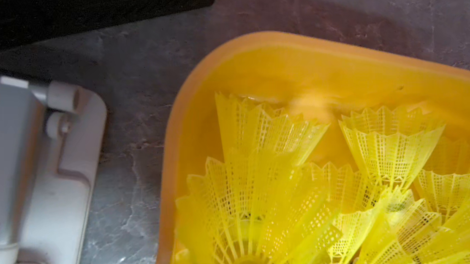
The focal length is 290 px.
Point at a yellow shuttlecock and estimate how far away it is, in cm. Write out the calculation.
Position in the image: (391, 139)
Endpoints: (344, 116), (426, 160)
Size in the image = √((426 − 344)² + (160 − 116)²) = 93 px
Actual size ≈ 5.8 cm
Distance = focal length × actual size / size in the image = 290 × 5.8 / 93 = 18.1 cm
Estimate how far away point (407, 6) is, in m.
0.25
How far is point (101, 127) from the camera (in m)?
0.15
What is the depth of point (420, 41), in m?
0.25
